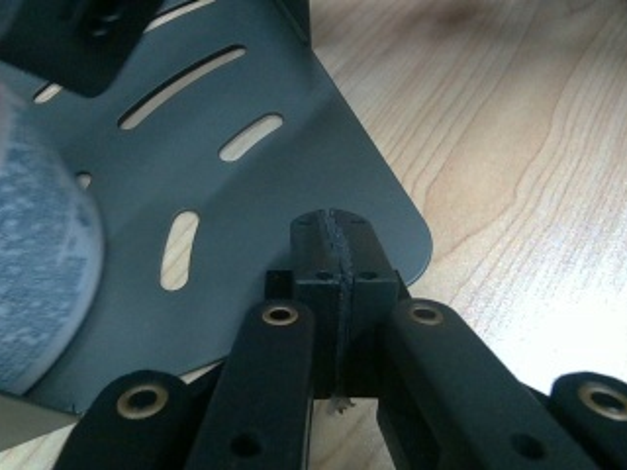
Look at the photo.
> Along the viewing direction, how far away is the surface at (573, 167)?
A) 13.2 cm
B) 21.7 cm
A
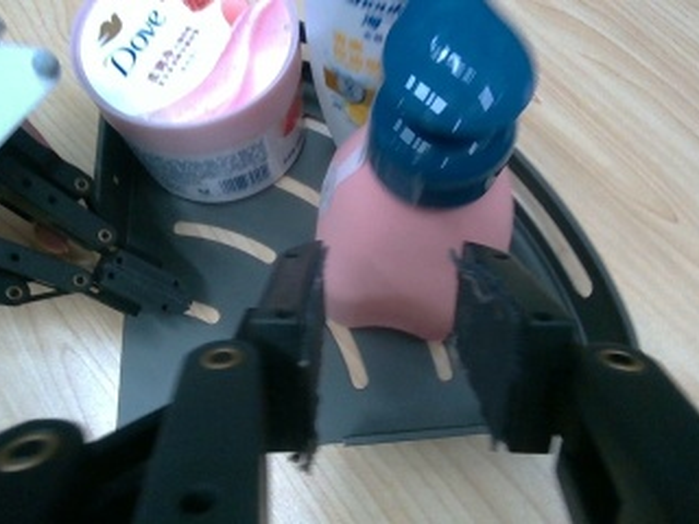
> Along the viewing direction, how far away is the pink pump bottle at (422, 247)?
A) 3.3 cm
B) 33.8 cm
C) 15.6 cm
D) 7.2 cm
C
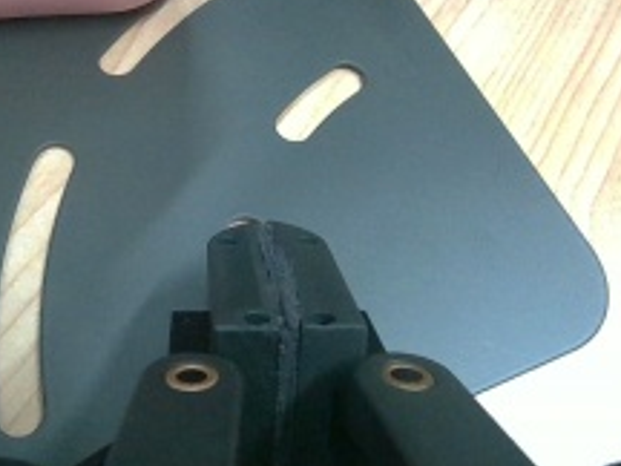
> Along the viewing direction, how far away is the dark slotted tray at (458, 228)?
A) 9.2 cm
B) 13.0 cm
B
